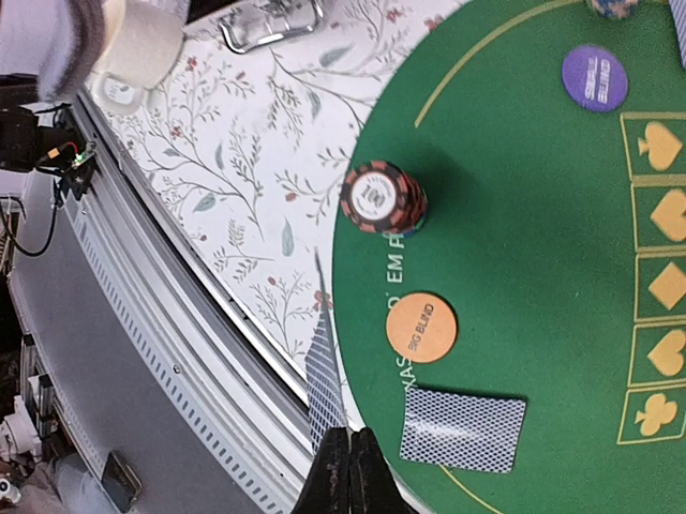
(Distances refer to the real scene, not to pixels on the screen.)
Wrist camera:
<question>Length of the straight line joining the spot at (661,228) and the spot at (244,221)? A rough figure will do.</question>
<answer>32 centimeters</answer>
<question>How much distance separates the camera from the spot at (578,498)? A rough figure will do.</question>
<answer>19 centimeters</answer>
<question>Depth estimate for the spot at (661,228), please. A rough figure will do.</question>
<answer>17 centimeters</answer>
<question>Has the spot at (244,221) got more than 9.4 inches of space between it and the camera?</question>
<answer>yes</answer>
